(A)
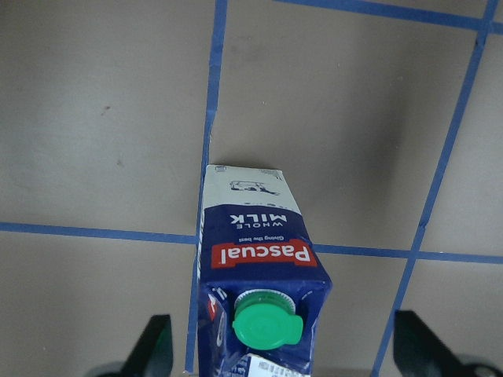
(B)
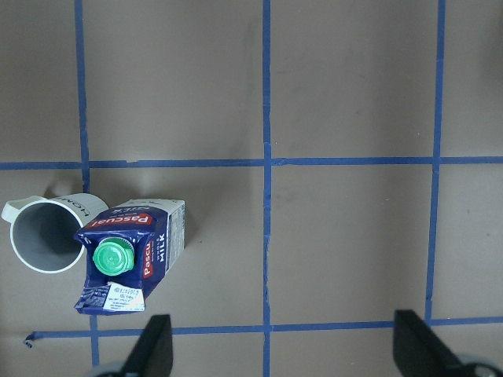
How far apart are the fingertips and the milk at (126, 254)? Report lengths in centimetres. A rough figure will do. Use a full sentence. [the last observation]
The milk at (126, 254) is located 19 cm from the end effector's fingertips.

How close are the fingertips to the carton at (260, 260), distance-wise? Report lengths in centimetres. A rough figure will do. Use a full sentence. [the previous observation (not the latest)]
The carton at (260, 260) sits 5 cm from the gripper's fingertips.

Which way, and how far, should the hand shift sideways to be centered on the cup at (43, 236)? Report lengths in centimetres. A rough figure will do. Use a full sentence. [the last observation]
The side-to-side move that centers the gripper on the cup at (43, 236) is 27 cm left.

